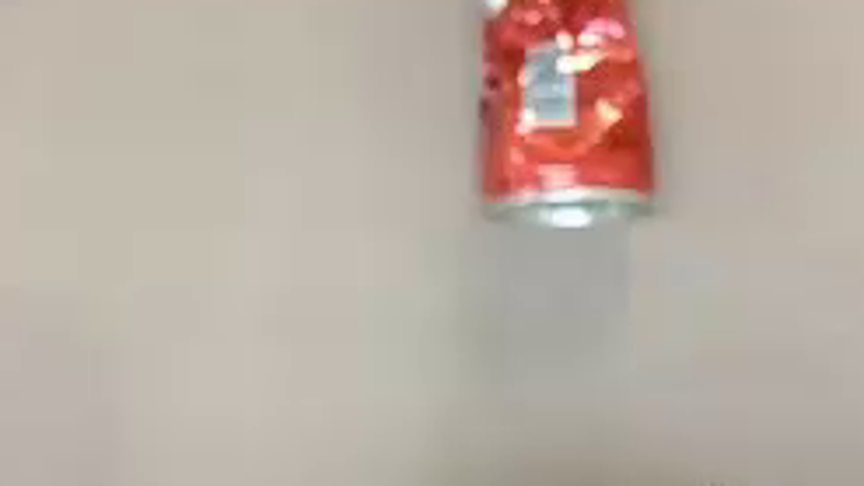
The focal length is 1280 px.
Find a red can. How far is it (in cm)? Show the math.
Position in the image: (571, 43)
Edge pixels: (484, 5), (631, 5)
Span in the image = 631 - 484 = 147 px
Physical span ~ 4.3 cm
Distance = focal length * physical span / span in the image = 1280 * 4.3 / 147 = 37.4 cm
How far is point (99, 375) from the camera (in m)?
0.422
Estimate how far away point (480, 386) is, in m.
0.392
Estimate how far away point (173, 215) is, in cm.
42.1
